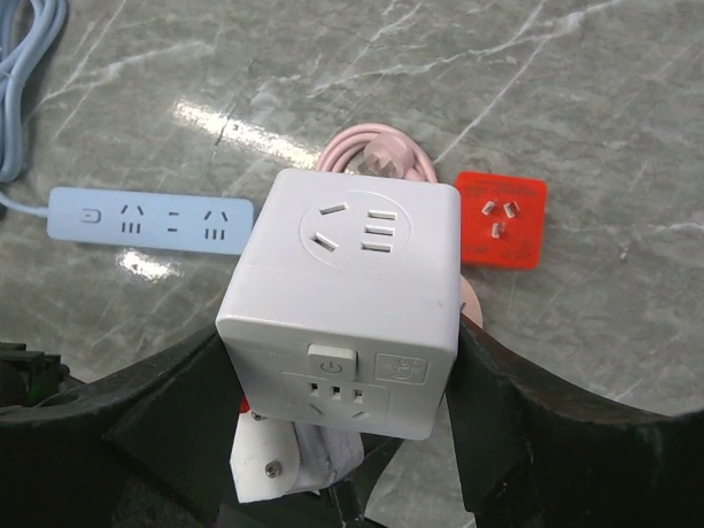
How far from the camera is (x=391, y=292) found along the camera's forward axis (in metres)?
0.11

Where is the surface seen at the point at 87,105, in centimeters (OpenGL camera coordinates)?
(-23.0, 13.8, -39.3)

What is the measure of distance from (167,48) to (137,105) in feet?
0.18

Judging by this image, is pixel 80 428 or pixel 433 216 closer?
pixel 80 428

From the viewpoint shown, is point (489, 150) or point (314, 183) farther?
point (489, 150)

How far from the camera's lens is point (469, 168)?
357mm

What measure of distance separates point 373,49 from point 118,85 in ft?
0.73

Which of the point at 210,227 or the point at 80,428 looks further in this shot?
the point at 210,227

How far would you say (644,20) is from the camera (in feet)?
1.12

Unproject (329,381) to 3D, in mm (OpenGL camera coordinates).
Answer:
(-6, -31, -120)

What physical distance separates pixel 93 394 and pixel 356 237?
7.0 cm

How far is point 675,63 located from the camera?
0.34 meters

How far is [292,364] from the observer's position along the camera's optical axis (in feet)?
0.39

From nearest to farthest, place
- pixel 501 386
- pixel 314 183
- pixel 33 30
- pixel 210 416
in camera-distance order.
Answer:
pixel 501 386, pixel 210 416, pixel 314 183, pixel 33 30

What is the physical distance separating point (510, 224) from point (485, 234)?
0.02 metres

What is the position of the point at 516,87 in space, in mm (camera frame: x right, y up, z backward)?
(130, 139, -353)

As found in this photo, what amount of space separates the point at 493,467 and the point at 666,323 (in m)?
0.34

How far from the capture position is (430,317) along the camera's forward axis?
0.350 ft

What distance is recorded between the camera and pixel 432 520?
36.3 cm

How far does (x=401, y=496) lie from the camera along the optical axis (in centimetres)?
36.6

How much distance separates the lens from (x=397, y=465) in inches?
14.40

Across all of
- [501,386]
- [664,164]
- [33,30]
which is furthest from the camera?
[33,30]

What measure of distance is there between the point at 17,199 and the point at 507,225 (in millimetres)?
414
